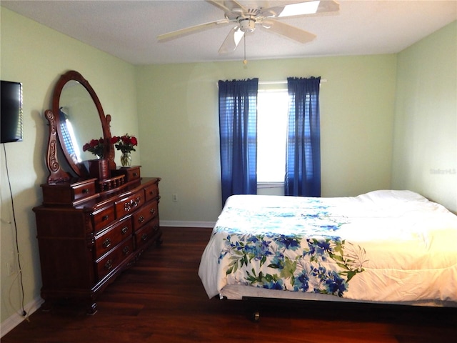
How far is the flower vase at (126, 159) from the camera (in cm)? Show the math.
Edge pixels: (125, 152), (125, 166)
True size ≈ 17.0 cm
Size in pixels = 166 - 152 = 14 px
Focal length ≈ 300 px
Depth = focal length × true size / size in pixels = 300 × 17.0 / 14 = 364.3 cm
